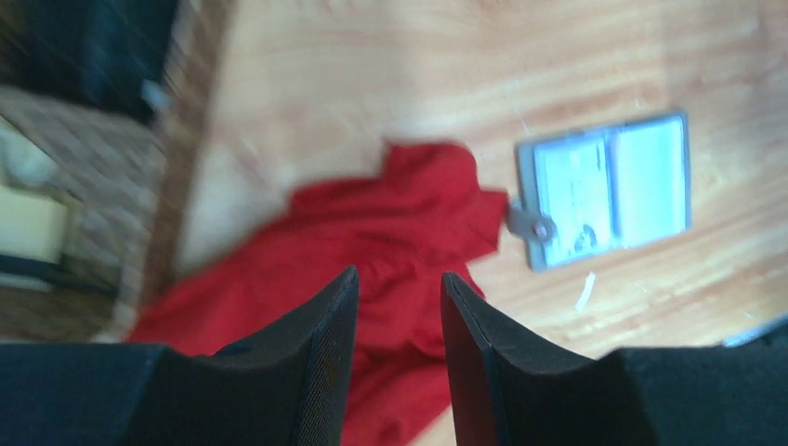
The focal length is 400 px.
Question: Rotating the image by a half turn, which half holds the card holder located at (606, 190), left or right?
Answer: left

Question: To push the card holder located at (606, 190) out of the shot without it ever being centred, should the camera turn right or left?
Answer: left

